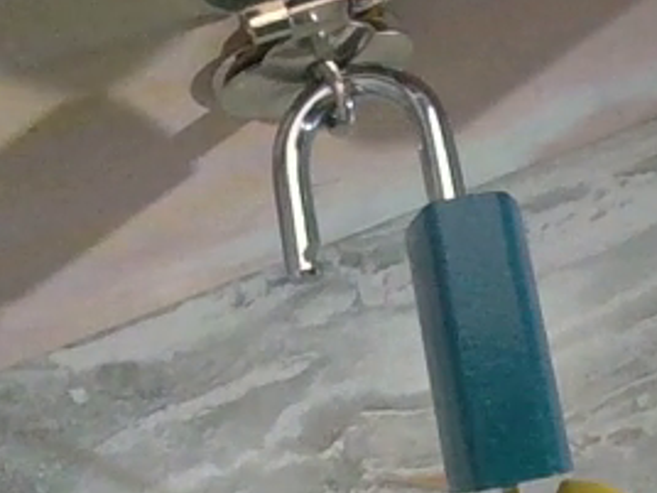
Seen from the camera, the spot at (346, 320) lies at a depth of 15.8 cm.
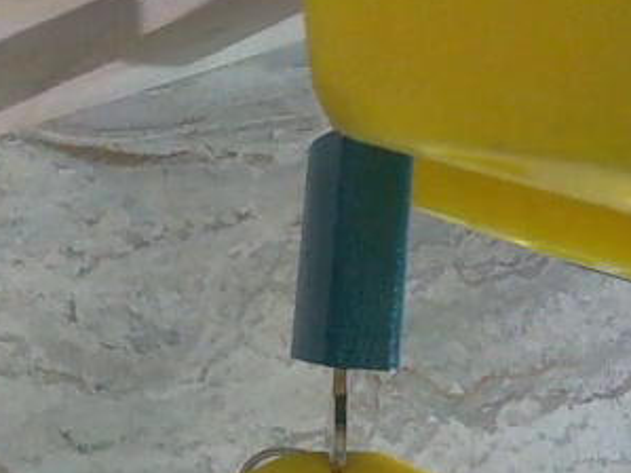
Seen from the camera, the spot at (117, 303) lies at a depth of 12.3 cm.
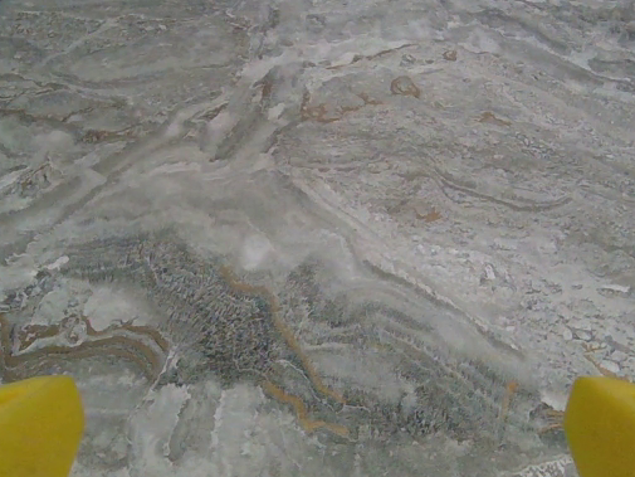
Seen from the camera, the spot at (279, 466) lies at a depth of 14.0 cm.
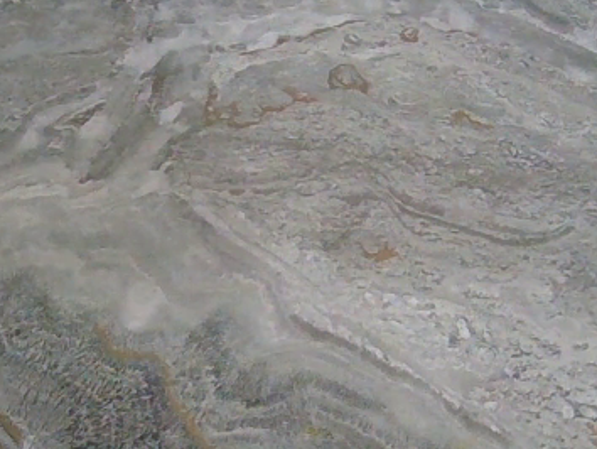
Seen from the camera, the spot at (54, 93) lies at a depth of 22.7 cm.
